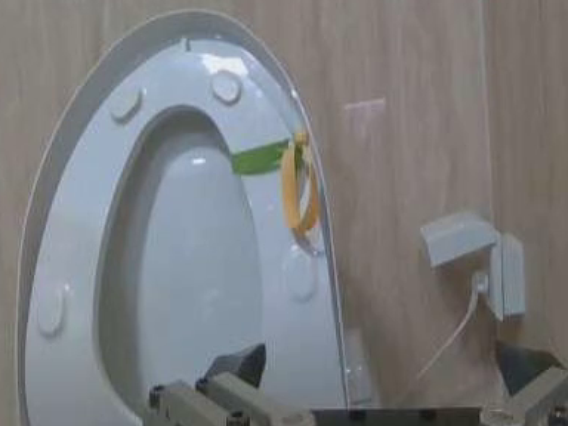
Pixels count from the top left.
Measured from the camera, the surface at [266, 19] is 91.2 centimetres away.
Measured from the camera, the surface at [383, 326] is 92.0 centimetres away.
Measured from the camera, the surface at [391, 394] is 92.0 centimetres away.
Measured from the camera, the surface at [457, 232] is 76.1 centimetres away.
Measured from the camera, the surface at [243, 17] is 91.5 centimetres away.
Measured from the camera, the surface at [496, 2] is 78.5 centimetres away.
